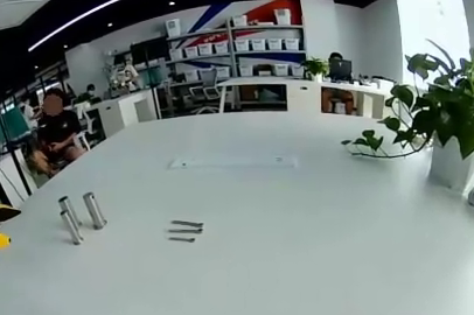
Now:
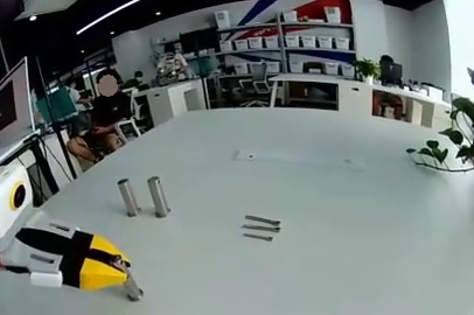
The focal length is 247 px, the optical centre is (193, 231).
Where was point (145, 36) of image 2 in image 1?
[97, 49]
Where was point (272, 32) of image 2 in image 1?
[222, 37]
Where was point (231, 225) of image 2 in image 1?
[159, 231]
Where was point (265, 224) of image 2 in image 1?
[189, 227]
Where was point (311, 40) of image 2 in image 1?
[260, 43]
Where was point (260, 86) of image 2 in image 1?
[211, 92]
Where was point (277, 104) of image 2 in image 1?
[226, 109]
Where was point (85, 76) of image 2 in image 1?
[39, 92]
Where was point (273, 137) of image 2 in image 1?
[209, 143]
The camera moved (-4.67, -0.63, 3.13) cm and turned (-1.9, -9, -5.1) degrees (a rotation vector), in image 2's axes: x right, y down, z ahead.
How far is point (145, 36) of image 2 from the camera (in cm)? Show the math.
Match in image 1: (97, 49)
Lens distortion: too large to triangulate
Depth by eye ≈ 447.2 cm
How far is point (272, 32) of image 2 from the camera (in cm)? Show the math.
Match in image 1: (222, 37)
Lens distortion: too large to triangulate
Depth by eye ≈ 363.8 cm
